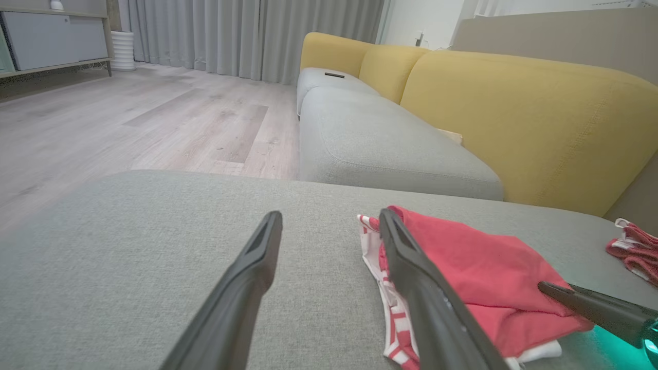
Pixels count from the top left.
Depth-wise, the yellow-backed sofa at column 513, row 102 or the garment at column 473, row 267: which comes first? The garment
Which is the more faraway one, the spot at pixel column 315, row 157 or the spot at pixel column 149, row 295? The spot at pixel column 315, row 157
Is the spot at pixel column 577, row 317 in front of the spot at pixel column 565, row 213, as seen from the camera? Yes
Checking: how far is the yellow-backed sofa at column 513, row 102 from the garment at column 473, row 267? 79 cm
